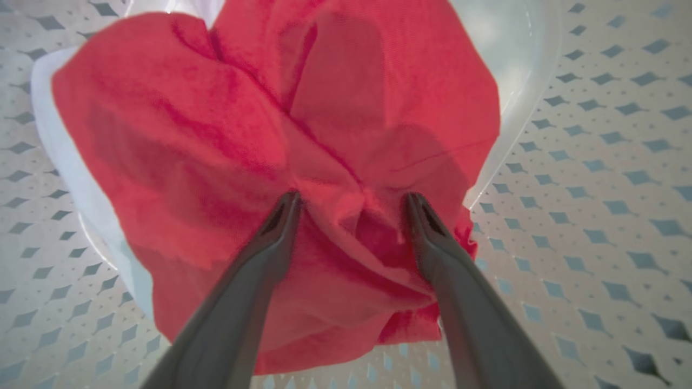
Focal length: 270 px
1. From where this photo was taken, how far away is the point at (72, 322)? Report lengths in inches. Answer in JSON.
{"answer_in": 4.2}
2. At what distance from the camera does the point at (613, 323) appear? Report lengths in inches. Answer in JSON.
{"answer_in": 3.3}
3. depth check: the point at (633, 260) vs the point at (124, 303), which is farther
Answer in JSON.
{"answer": "point at (124, 303)"}
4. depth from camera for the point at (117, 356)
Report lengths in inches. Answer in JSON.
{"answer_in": 4.4}
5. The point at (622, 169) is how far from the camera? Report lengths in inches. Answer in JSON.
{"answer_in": 3.9}
